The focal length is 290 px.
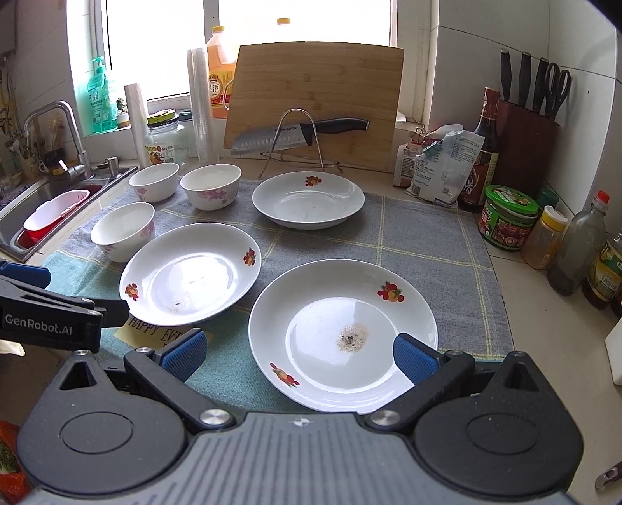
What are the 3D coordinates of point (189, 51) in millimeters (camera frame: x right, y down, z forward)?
(-235, -454, 453)

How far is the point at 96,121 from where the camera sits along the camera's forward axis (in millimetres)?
736

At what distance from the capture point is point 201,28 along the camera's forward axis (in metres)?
0.60

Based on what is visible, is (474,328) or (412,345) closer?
(412,345)

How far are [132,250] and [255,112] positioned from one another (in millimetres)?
380

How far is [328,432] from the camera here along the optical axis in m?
0.05

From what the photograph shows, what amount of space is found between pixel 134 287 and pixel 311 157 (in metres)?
0.39

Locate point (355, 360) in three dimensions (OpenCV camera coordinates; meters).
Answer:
(0.053, 0.091, 0.264)

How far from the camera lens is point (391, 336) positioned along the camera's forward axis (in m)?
0.28

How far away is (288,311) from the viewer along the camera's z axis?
304mm

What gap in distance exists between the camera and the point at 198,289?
1.100ft

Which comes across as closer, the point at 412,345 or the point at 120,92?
the point at 412,345

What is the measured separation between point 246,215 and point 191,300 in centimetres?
19.9

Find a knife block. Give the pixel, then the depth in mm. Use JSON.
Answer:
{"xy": [529, 144], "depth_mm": 366}

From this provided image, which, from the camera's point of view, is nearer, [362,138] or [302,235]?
[302,235]

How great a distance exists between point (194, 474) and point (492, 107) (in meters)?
0.57

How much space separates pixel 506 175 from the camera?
423mm

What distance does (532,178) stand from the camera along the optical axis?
0.40 m
